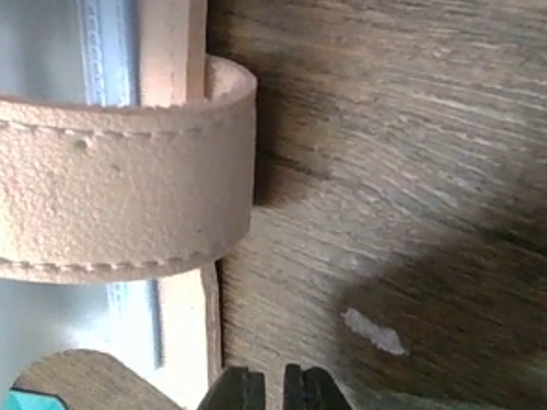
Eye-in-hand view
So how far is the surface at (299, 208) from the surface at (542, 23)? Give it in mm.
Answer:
Estimated: 40 mm.
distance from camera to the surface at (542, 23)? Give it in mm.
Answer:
Close to 64 mm.
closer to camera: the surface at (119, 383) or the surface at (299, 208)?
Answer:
The nearer one is the surface at (299, 208).
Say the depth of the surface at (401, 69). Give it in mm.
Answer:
The depth is 75 mm.
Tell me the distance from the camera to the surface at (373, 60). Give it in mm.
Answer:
I'd say 77 mm.
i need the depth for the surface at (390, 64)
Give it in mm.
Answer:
The surface at (390, 64) sits about 76 mm away.
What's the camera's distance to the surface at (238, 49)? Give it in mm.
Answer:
It's about 89 mm away.
